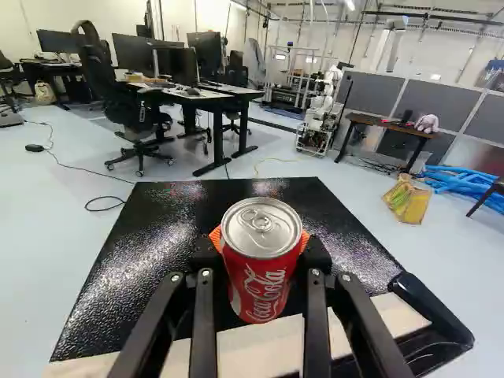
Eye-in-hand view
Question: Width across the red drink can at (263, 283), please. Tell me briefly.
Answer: Best guess: 2.0in.

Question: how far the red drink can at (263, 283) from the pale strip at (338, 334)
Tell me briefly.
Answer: My estimate is 6.3in.

